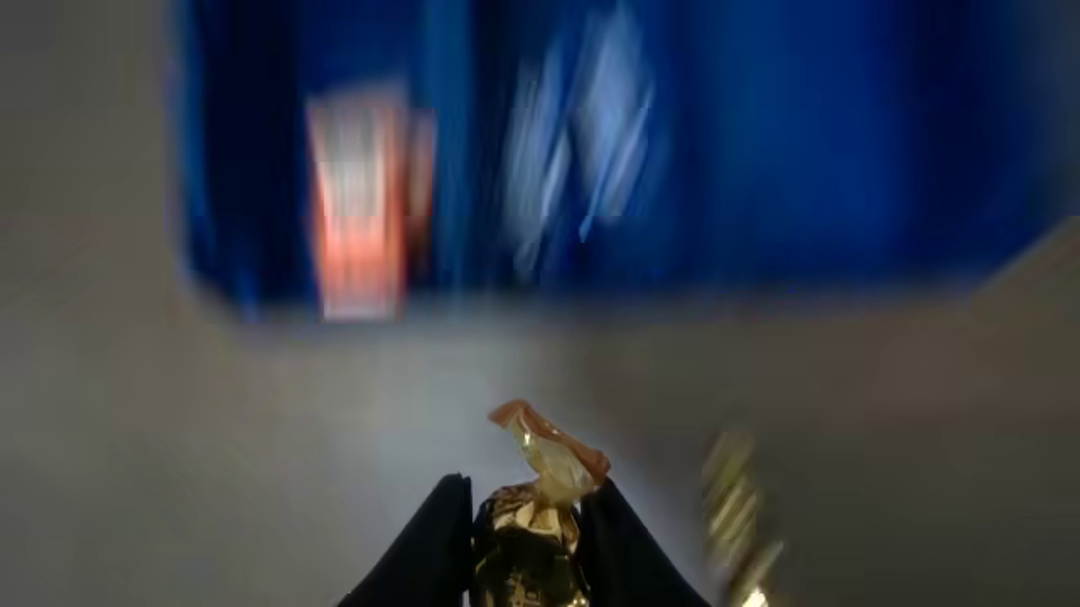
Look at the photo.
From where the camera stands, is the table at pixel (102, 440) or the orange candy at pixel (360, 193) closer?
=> the orange candy
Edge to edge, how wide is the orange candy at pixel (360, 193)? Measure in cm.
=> 3.7 cm
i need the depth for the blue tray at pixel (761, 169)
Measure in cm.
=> 22.8 cm
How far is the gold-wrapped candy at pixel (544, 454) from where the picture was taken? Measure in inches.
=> 3.7 in
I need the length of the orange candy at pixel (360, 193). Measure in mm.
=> 98 mm
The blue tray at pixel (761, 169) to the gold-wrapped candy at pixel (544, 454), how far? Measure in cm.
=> 18.3 cm
